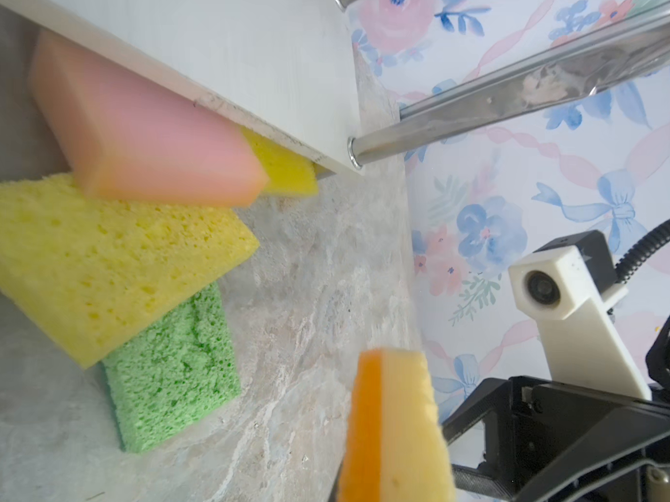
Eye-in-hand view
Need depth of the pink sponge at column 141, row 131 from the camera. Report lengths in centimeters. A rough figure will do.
Relative to the camera, the pink sponge at column 141, row 131 sits at a depth of 16 centimeters.
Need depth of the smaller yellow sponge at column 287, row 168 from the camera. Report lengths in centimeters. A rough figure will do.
Relative to the camera, the smaller yellow sponge at column 287, row 168 sits at a depth of 31 centimeters.
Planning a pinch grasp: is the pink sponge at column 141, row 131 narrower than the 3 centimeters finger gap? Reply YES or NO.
NO
